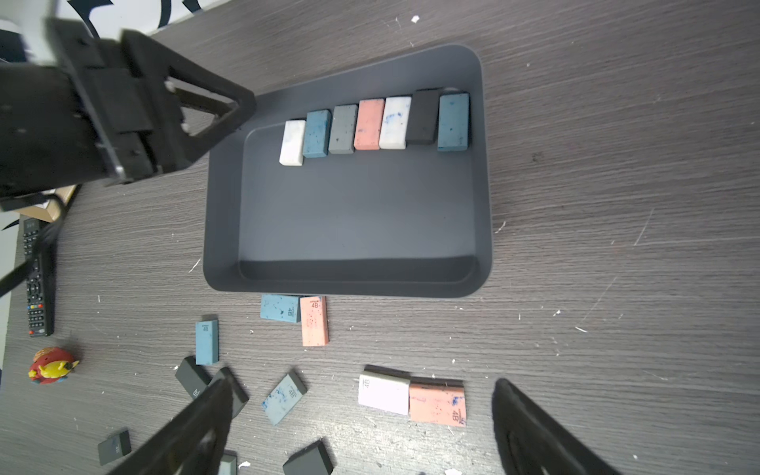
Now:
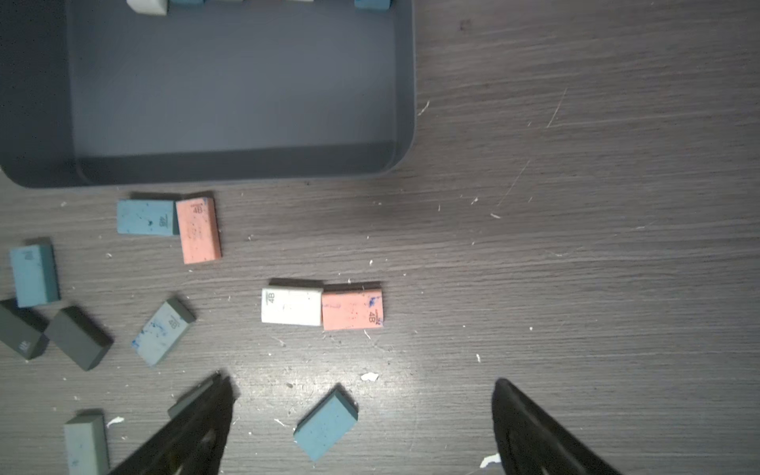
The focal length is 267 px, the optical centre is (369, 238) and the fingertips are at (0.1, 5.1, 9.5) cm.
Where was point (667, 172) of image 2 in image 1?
out of view
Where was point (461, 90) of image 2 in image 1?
[537, 211]
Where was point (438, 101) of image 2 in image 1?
[514, 221]
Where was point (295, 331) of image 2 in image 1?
[385, 414]
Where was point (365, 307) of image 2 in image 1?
[448, 405]
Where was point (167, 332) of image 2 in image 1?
[287, 399]
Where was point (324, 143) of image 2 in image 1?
[411, 257]
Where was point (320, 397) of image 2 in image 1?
out of view
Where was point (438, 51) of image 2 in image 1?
[512, 180]
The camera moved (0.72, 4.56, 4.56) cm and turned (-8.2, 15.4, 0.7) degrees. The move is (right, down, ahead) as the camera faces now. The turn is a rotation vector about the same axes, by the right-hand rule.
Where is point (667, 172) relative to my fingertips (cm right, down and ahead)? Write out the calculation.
In image 1: out of view, so can't triangulate
Depth ≈ 18.3 cm
Right of the camera ≈ 20.6 cm
Down from the camera ≈ -4.3 cm
From the fingertips = (right, down, depth) - fingertips = (20.6, -4.3, 18.3) - (0.1, 5.1, 9.5) = (20.5, -9.4, 8.8) cm
Between the fingers? no
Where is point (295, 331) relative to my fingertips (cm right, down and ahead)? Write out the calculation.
In image 1: (385, 414)
Lens distortion: small, but non-square pixels can throw off triangulation
Depth ≈ 20.7 cm
Right of the camera ≈ -5.7 cm
Down from the camera ≈ 6.7 cm
From the fingertips = (right, down, depth) - fingertips = (-5.7, 6.7, 20.7) - (0.1, 5.1, 9.5) = (-5.8, 1.6, 11.2) cm
Between the fingers? no
